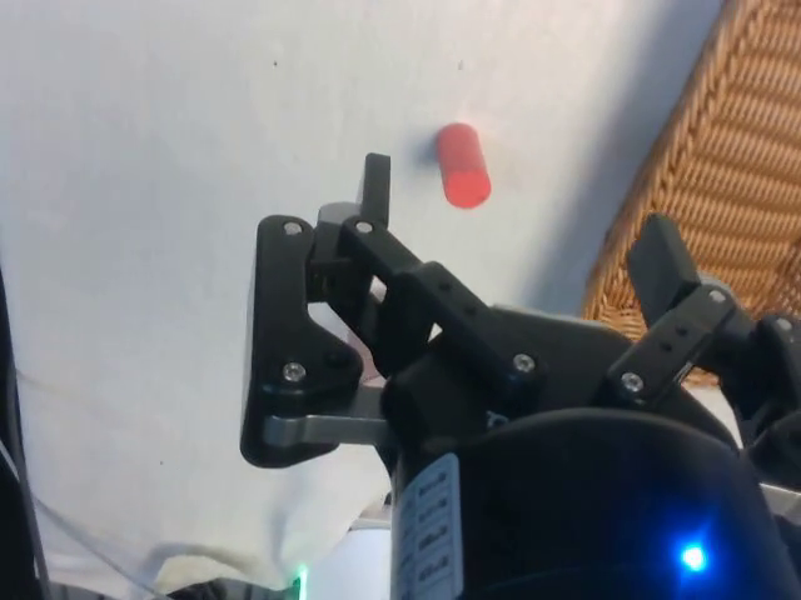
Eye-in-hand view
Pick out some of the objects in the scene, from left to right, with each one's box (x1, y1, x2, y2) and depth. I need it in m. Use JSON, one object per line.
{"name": "red cylinder", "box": [437, 122, 491, 209], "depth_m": 0.461}
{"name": "brown wicker basket", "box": [584, 0, 801, 339], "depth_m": 0.520}

